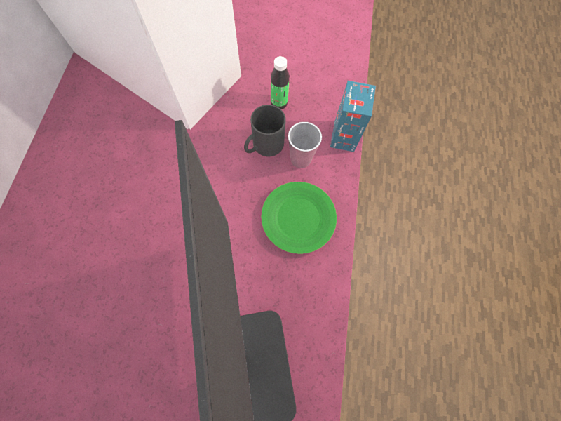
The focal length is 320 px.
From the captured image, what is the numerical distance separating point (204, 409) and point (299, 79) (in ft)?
2.84

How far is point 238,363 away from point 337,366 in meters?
0.30

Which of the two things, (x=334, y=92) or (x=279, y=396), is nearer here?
(x=279, y=396)

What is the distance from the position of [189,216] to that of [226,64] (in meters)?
0.65

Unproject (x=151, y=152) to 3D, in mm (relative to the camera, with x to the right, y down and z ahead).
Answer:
(-338, -151, 833)

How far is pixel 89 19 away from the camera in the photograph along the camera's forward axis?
2.209ft

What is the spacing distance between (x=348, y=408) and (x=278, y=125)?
1.32 metres

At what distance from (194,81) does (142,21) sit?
0.21 metres

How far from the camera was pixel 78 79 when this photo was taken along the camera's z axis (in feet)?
2.96

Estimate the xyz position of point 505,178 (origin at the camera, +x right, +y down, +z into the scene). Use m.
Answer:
(1.312, -0.186, 1.855)

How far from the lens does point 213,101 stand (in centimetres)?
87.4

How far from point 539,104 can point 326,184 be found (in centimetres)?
205.1

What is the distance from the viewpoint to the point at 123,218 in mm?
773

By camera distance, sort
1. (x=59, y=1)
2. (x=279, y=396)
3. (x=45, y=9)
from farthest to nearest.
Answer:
(x=45, y=9)
(x=59, y=1)
(x=279, y=396)

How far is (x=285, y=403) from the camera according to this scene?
0.65m

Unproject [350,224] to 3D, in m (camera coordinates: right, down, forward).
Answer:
(0.173, 0.034, 0.784)

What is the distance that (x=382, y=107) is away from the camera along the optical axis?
1.99 metres

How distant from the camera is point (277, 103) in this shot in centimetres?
86.1

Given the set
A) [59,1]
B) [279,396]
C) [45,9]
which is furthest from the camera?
[45,9]

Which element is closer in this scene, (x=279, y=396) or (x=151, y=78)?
(x=279, y=396)

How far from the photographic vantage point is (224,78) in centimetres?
85.4

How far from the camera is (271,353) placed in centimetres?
67.7

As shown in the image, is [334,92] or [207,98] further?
[334,92]
